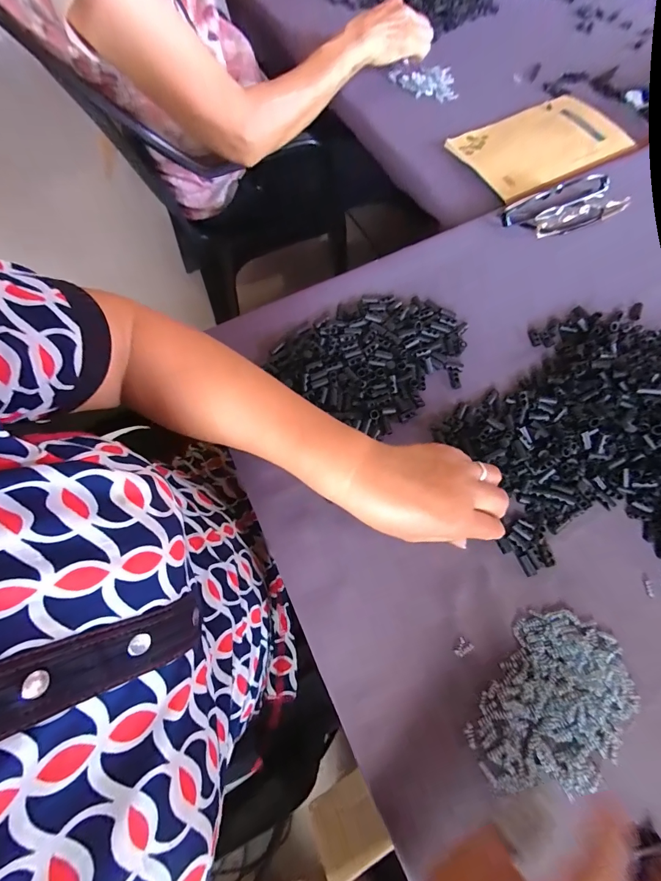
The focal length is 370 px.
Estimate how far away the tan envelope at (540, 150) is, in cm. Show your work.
Opposite edges: (444, 142), (635, 147)
Physical span ≈ 26.1 cm
Apparent span = √((635 − 444)² + (147 − 142)²) = 191 px
Distance from the camera = focal length × physical span ÷ apparent span = 370 × 26.1 ÷ 191 = 50.6 cm
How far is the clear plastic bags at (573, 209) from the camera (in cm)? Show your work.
Opposite edges: (501, 225), (609, 185)
Physical span ≈ 13.8 cm
Apparent span = √((609 − 501)² + (225 − 185)²) = 115 px
Distance from the camera = focal length × physical span ÷ apparent span = 370 × 13.8 ÷ 115 = 44.4 cm
